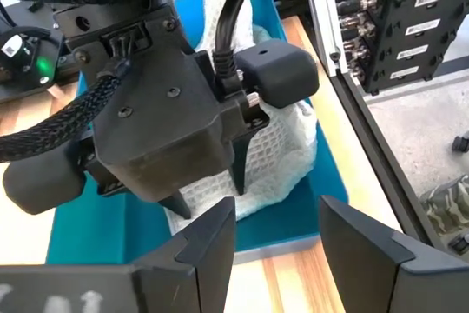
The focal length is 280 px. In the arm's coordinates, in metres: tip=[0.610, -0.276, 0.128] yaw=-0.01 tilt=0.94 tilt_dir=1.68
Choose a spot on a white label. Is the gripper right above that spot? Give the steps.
White label: at (429, 25)
Going straight down, the gripper lands at: (289, 271)
Error right in the picture ≈ 0.222 m
Error up in the picture ≈ 0.329 m
Picture right, in the arm's axes = (cos(yaw), sin(yaw)) = (cos(-0.01), sin(-0.01)) = (1.000, -0.010)
Picture up, in the arm's axes = (-sin(yaw), cos(yaw)) = (0.010, 1.000)
Move = error right × picture right + error up × picture up = 0.222 × (1.000, -0.010) + 0.329 × (0.010, 1.000) = (0.225, 0.327) m
Target = tip + move = (0.610, -0.276) + (0.225, 0.327) = (0.835, 0.051) m
Distance to move = √(0.225² + 0.327²) = 0.397 m
Lined up (within 0.02 m)? 0.397 ≥ 0.02, so no
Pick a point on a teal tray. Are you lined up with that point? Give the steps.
Teal tray: at (108, 229)
Going straight down, the gripper lands at: (289, 271)
Error right in the picture ≈ -0.147 m
Error up in the picture ≈ 0.037 m
Picture right, in the arm's axes = (cos(yaw), sin(yaw)) = (cos(-0.01), sin(-0.01)) = (1.000, -0.010)
Picture up, in the arm's axes = (-sin(yaw), cos(yaw)) = (0.010, 1.000)
Move = error right × picture right + error up × picture up = -0.147 × (1.000, -0.010) + 0.037 × (0.010, 1.000) = (-0.147, 0.038) m
Target = tip + move = (0.610, -0.276) + (-0.147, 0.038) = (0.463, -0.238) m
Distance to move = √((-0.147)² + 0.038²) = 0.152 m
Lined up (within 0.02 m)? 0.152 ≥ 0.02, so no
